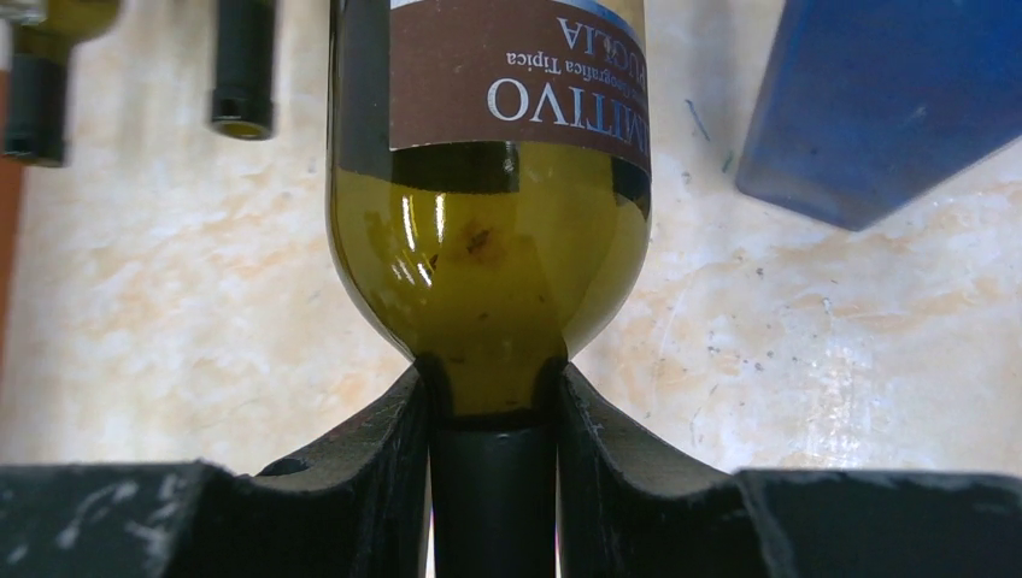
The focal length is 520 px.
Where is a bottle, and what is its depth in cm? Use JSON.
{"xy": [487, 157], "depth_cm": 8.6}
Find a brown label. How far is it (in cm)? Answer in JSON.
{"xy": [516, 71], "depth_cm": 8.6}
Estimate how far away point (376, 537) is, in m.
0.068
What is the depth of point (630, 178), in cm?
10.1
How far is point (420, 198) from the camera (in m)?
0.088
